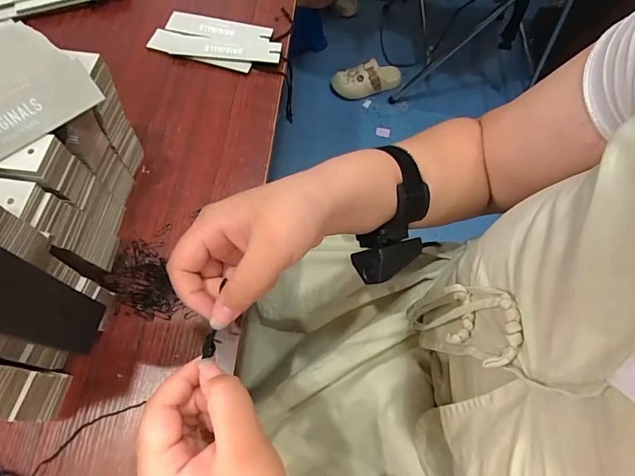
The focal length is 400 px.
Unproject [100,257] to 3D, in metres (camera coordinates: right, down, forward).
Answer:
(-0.184, 0.016, 0.332)

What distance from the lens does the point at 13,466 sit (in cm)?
28.7

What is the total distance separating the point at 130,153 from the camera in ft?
1.249

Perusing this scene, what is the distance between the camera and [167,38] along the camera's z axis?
0.462 metres

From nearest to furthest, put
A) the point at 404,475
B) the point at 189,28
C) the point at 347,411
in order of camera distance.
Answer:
1. the point at 404,475
2. the point at 347,411
3. the point at 189,28

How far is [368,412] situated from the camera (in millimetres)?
411

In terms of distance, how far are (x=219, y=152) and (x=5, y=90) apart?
18.4cm

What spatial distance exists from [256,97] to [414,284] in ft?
0.900

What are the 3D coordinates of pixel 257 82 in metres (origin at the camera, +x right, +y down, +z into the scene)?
(-0.068, -0.178, 0.449)

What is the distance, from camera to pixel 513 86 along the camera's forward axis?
1427mm

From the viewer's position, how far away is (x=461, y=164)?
349 mm

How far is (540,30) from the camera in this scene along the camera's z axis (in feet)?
5.042

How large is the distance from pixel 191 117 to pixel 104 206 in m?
0.143

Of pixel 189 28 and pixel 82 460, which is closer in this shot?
pixel 82 460

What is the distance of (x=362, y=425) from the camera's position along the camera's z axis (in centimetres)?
41.4

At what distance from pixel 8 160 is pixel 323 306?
361 millimetres

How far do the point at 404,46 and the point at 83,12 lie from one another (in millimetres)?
1293

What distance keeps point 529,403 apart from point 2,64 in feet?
1.270

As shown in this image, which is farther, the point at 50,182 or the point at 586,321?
the point at 50,182

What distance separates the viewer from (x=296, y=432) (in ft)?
1.432

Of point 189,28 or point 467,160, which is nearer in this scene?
point 467,160

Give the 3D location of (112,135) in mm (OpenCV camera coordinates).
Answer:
(-184, -92, 350)

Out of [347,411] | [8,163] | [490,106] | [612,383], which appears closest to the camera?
[612,383]
